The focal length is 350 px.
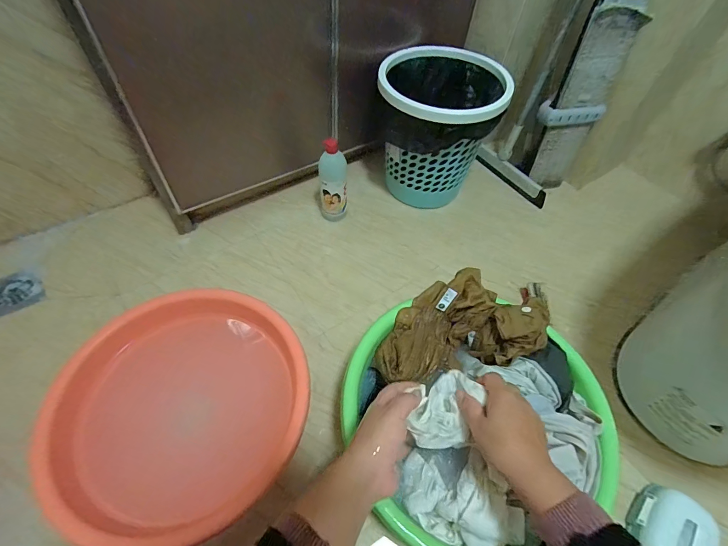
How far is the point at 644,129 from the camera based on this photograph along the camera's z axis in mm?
876

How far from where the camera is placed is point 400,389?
0.43 m

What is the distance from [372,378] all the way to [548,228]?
1.986 ft

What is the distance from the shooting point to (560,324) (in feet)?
2.33

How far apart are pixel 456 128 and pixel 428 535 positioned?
25.88 inches

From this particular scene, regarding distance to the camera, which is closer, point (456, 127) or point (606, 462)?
point (606, 462)

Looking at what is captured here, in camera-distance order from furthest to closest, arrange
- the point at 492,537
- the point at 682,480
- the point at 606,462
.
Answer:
the point at 682,480, the point at 606,462, the point at 492,537

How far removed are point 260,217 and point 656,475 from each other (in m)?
0.89

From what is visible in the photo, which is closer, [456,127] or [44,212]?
[456,127]

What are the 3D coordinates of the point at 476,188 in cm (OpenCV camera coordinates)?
(29.0, -21.9, 91.6)

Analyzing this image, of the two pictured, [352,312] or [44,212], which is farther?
[44,212]

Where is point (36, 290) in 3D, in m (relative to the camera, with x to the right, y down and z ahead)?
(-0.656, 0.035, 0.710)

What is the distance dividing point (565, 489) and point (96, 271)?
84.3 cm

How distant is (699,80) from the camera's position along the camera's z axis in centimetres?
77.4

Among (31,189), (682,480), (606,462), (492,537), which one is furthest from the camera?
(31,189)

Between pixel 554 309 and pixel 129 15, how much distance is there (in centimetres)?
87.2

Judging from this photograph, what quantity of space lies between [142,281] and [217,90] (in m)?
0.40

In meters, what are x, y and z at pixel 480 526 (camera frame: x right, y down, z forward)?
(0.130, 0.283, 0.396)

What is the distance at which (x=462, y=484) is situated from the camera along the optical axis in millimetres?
433

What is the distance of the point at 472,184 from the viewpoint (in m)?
0.92

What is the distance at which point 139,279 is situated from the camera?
69.7cm

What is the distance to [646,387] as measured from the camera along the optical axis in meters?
0.60

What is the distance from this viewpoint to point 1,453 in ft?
1.90
